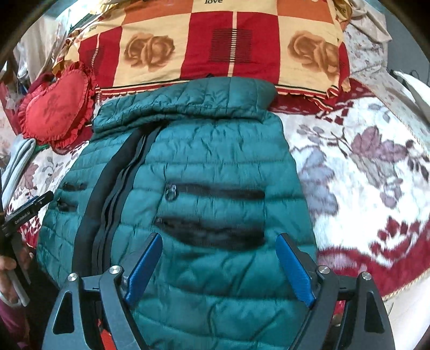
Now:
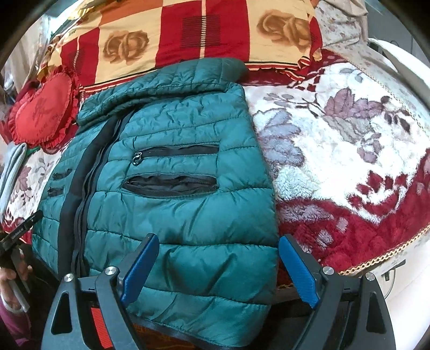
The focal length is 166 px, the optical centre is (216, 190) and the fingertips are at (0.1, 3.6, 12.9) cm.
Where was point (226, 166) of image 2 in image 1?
[274, 218]
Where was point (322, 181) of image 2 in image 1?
[350, 228]
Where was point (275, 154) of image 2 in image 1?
[313, 201]
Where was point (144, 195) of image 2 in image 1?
[184, 240]
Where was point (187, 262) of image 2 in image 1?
[235, 315]
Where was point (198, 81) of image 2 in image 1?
[234, 106]
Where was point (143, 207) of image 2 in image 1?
[184, 256]
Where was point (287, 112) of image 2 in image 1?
[321, 151]
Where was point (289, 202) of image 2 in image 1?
[322, 252]
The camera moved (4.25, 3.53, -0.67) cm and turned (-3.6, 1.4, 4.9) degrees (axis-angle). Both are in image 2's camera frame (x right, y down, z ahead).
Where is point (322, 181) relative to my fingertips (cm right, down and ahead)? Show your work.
Match in image 1: (350, 228)
Lens distortion: too large to triangulate
Estimated depth ≈ 16.4 cm
Right of the camera ≈ 12.2 cm
Down from the camera ≈ -1.1 cm
From the fingertips = (right, down, depth) - fingertips = (12.2, -1.1, 16.4) - (0.1, 3.6, 12.9) = (12.1, -4.7, 3.5) cm
Between the fingers? no
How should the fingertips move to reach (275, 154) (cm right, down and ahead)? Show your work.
Match in image 1: (313, 201)
Lens distortion: too large to triangulate
Estimated depth ≈ 18.6 cm
Right of the camera ≈ 7.0 cm
Down from the camera ≈ -4.3 cm
From the fingertips = (right, down, depth) - fingertips = (7.0, -4.3, 18.6) - (0.1, 3.6, 12.9) = (6.9, -7.9, 5.7) cm
Between the fingers? no
